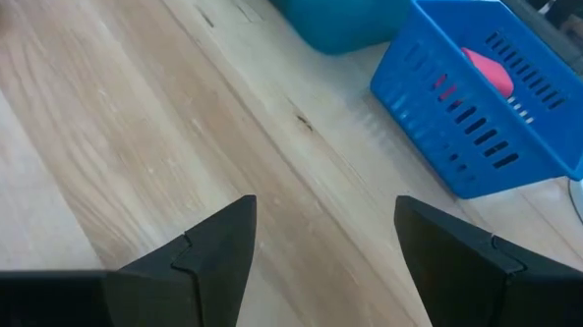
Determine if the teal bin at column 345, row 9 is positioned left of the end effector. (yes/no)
No
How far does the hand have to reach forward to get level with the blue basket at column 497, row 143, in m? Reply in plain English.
Depth-wise, along the approach, the blue basket at column 497, row 143 lies in front of the fingers by 0.048 m.
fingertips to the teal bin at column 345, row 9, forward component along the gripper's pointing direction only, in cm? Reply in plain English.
In the gripper's forward direction, the gap from the tips to the teal bin at column 345, row 9 measures 9.6 cm.
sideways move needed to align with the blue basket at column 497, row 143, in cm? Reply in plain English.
The side-to-side move that centers the gripper on the blue basket at column 497, row 143 is 8.5 cm right.
